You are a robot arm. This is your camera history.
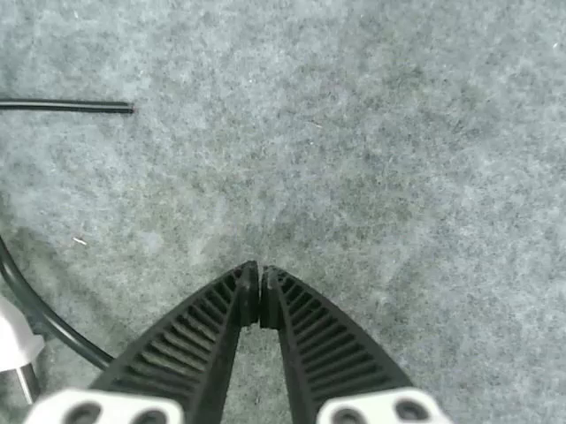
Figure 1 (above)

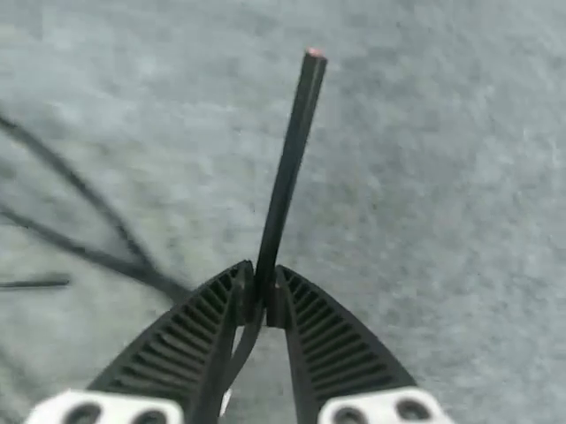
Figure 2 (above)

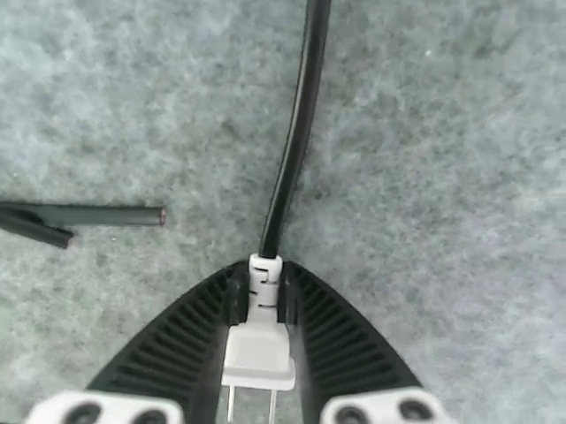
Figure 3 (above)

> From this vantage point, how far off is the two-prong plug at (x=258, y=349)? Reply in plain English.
Approximately 0.120 metres.
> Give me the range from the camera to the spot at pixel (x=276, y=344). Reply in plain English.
0.120 metres, roughly.
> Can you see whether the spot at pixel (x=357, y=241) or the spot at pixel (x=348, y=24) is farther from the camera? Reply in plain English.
Probably the spot at pixel (x=357, y=241).
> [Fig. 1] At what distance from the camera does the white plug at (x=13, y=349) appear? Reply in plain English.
Maybe 0.120 metres.
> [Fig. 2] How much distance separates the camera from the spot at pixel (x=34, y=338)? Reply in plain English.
Around 0.165 metres.
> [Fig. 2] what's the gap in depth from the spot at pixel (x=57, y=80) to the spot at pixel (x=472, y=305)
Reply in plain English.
Close to 0.035 metres.
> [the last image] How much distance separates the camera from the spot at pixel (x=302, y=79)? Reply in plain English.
Maybe 0.099 metres.
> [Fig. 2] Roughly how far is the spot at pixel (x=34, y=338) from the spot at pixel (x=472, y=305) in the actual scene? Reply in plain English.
approx 0.197 metres
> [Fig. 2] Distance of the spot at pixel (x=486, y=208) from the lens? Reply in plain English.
Somewhere near 0.195 metres.
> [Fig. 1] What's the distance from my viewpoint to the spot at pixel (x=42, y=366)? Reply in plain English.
Its depth is about 0.129 metres.
